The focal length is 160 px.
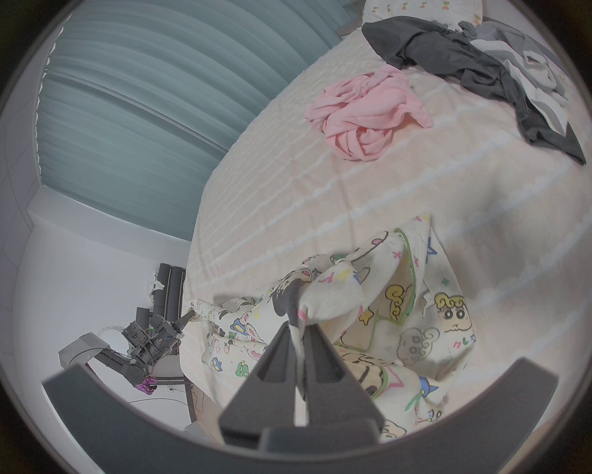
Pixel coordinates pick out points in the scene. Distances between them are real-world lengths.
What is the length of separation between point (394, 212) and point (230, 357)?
1.378ft

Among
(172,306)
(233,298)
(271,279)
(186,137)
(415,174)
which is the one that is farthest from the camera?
(172,306)

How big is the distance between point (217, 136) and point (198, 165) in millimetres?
347

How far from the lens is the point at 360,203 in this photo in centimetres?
22.4

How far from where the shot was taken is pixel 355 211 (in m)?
0.226

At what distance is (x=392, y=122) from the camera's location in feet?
0.627

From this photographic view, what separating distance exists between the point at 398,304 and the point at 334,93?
13.68 inches

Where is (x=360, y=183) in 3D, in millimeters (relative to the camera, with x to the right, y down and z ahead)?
(101, -83, 234)

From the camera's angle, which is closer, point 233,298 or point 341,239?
point 341,239

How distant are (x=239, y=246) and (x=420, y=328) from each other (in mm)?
437

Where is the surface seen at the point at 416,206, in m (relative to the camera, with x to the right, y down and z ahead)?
(0.147, -0.037, 0.167)

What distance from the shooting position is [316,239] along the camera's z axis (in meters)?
0.260

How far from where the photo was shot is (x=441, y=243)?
136 mm

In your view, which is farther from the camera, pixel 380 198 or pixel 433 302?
pixel 380 198

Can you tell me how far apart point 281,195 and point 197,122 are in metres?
1.272

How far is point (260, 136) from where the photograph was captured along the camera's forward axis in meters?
0.669

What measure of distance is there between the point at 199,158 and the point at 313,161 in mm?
1418

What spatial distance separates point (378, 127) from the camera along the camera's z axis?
19.8cm

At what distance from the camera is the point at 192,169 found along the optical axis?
131.9cm

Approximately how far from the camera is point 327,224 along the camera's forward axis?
253 millimetres

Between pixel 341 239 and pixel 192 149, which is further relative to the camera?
pixel 192 149

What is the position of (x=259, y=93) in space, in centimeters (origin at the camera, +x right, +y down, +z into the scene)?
(-27.0, -106.4, 93.0)

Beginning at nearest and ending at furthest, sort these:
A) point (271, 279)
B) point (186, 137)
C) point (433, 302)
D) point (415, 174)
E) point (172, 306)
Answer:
point (433, 302) < point (415, 174) < point (271, 279) < point (186, 137) < point (172, 306)
